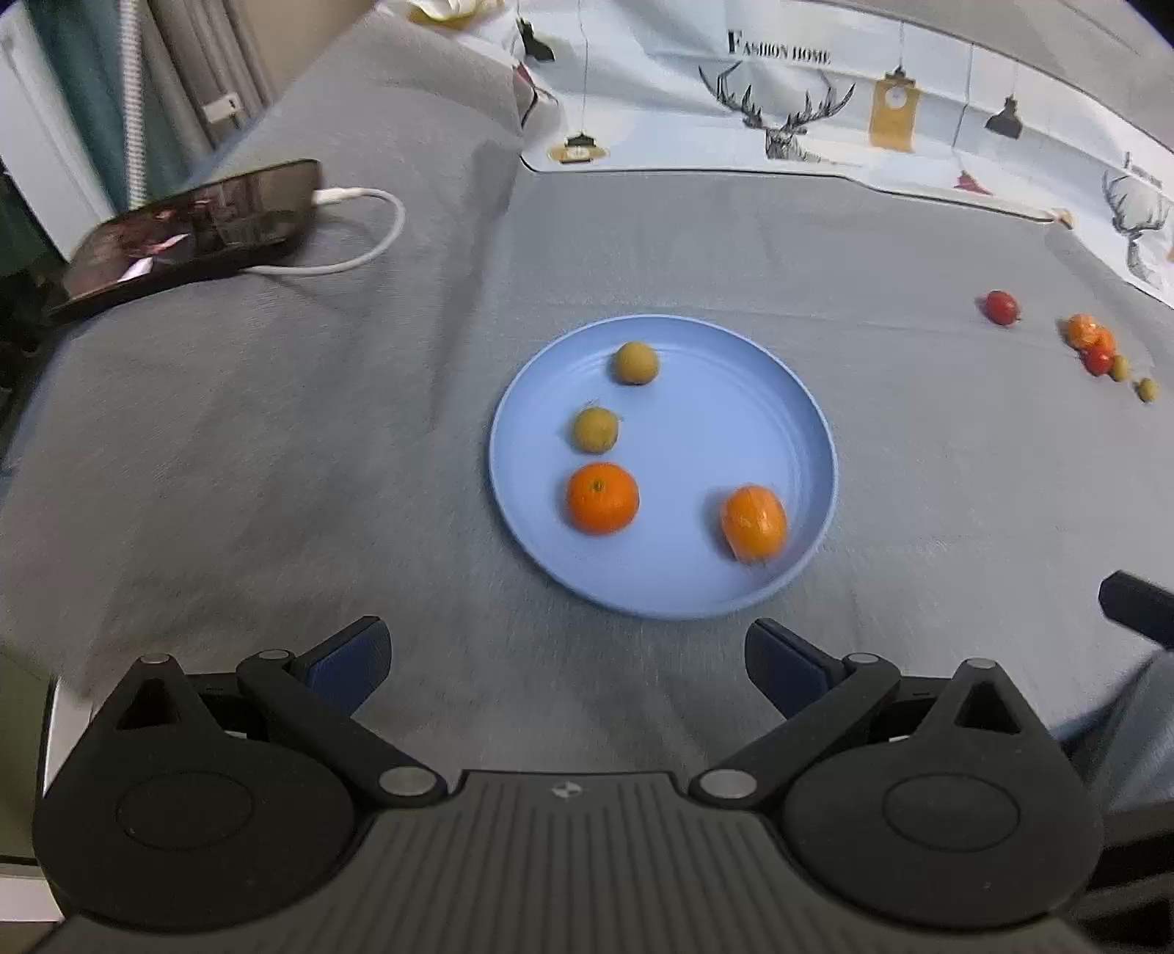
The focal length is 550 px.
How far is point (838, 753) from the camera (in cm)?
6.9
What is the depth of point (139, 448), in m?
0.160
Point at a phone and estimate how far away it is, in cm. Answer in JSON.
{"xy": [191, 227], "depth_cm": 19.9}
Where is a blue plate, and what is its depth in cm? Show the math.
Pixel: (763, 412)
Endpoints: (505, 388), (818, 544)
Span in the image = sqrt((818 - 505)^2 + (544 - 388)^2) = 350 px
Physical span: about 19.8 cm
Depth = focal length * physical span / span in the image = 550 * 19.8 / 350 = 31.1 cm
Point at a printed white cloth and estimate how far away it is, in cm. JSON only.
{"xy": [844, 96], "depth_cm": 46.2}
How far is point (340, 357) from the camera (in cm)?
23.8
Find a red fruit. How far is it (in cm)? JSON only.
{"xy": [1001, 308], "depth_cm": 36.5}
